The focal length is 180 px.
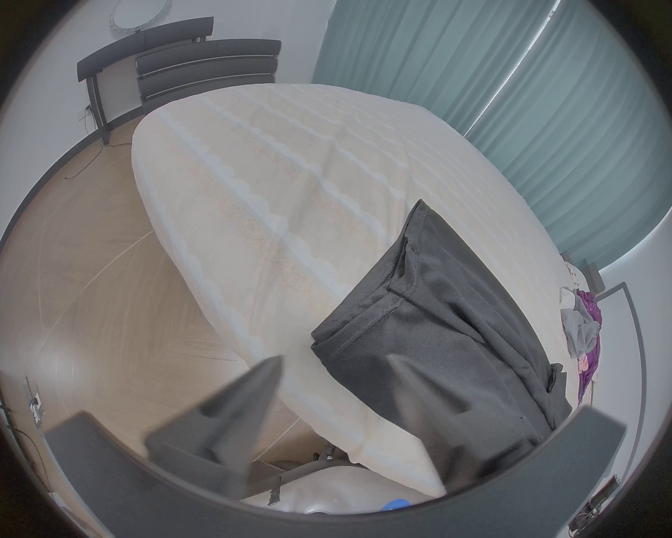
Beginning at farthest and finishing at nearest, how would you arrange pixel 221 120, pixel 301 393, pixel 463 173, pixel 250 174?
pixel 463 173, pixel 221 120, pixel 250 174, pixel 301 393

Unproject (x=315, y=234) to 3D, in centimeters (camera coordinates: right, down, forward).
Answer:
(-1.7, -2.9, 15.2)

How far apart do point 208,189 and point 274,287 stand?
4.56 inches

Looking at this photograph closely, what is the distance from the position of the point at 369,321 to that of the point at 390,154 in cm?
28.5

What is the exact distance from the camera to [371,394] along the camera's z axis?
111mm

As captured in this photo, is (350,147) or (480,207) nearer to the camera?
(350,147)

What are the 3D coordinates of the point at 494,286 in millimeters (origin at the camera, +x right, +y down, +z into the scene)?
(220, 24, 202)

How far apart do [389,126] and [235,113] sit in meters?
0.340

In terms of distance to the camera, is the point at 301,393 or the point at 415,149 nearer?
the point at 301,393

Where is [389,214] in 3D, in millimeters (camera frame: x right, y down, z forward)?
(61, -62, 195)

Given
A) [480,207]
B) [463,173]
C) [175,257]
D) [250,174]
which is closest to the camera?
[175,257]

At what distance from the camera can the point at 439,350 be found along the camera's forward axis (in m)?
0.148

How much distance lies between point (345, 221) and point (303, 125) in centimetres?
20.1

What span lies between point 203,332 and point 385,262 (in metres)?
0.528

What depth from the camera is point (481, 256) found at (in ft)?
0.756

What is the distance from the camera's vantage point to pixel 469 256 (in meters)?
0.206

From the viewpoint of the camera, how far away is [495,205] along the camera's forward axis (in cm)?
38.2

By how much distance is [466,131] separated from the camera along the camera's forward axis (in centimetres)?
96.9

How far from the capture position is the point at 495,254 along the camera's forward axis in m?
0.253

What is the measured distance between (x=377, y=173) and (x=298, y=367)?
242 millimetres

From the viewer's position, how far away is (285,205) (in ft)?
0.508

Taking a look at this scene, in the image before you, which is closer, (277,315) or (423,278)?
(277,315)

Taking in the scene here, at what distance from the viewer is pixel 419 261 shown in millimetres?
166
